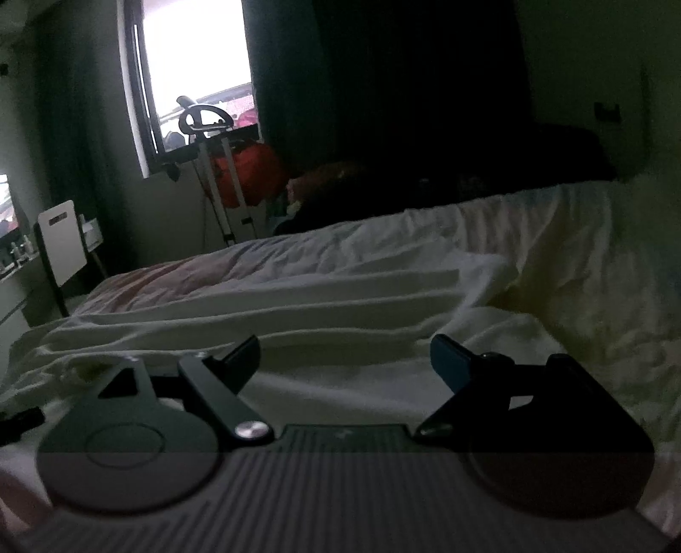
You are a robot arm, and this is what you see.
1. Using depth, how far is the surface at x=147, y=44 from the surface at x=378, y=252? Answer in feet. No need to be exact.
7 feet
2. Give the 3D distance separating the surface at x=239, y=36 and the surface at x=300, y=185. Answer in feet. No need to be exact.
3 feet
3. ok so the surface at x=158, y=178 and the surface at x=378, y=252, which one is further away from the camera in this shot
the surface at x=158, y=178
4. Find the depth of the surface at x=300, y=185. Answer in feet. No need to be exact.
4 feet
5. In three-dimensional space, how far apart are the surface at x=159, y=85 and the surface at x=158, y=178? Answer in feet. No need to be exact.
2 feet
6. Estimate how far from the lens the surface at x=159, y=85 is. Answer in feet. No need to be exact.
5 feet
